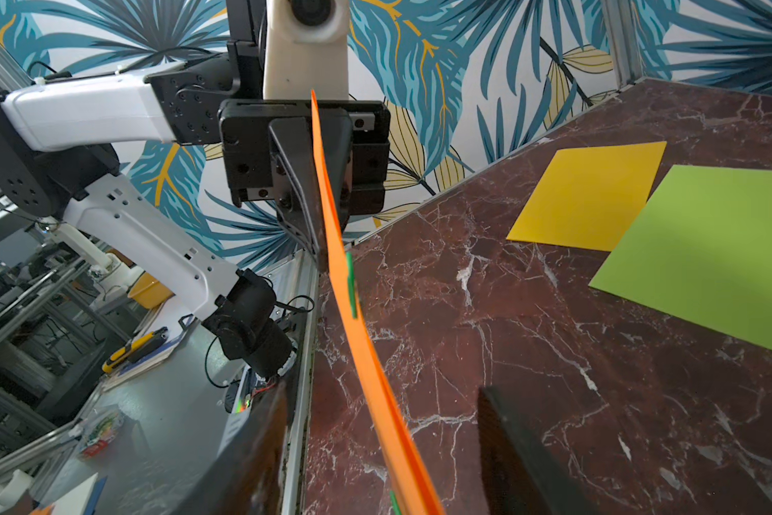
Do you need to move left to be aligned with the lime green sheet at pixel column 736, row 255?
no
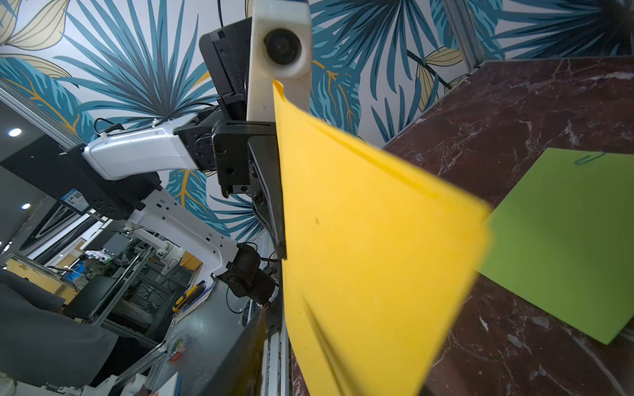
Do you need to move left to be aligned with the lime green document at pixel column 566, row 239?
no
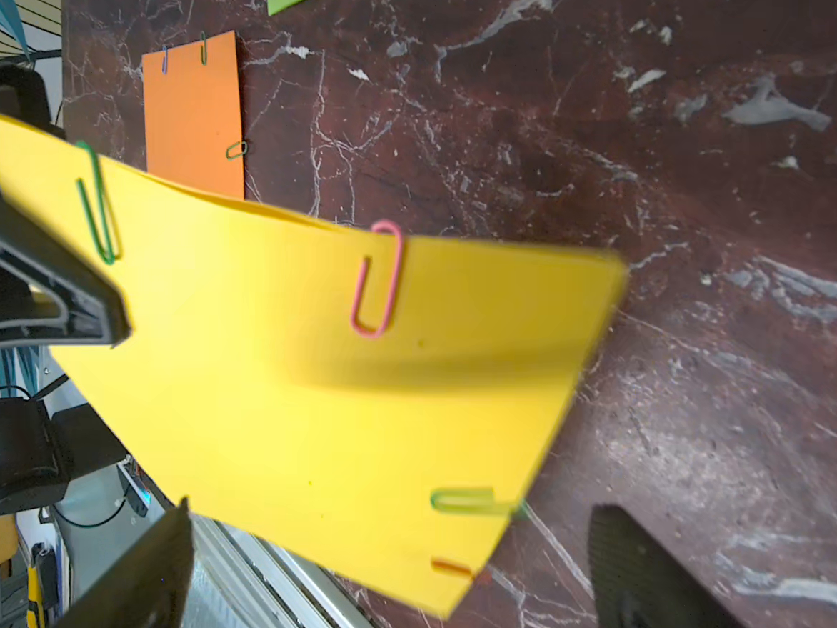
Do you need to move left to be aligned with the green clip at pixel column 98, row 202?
yes
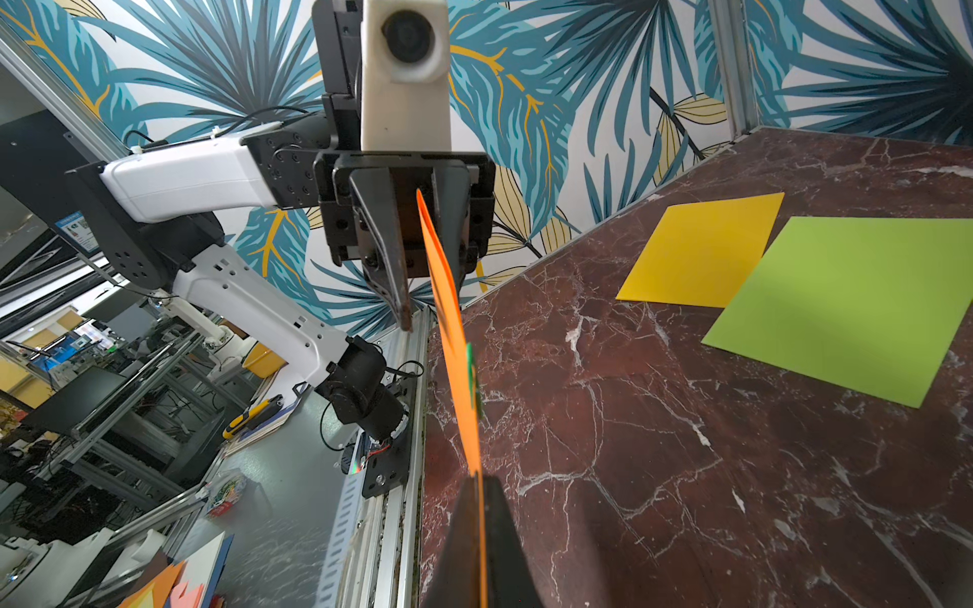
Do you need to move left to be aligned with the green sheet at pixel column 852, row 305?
no
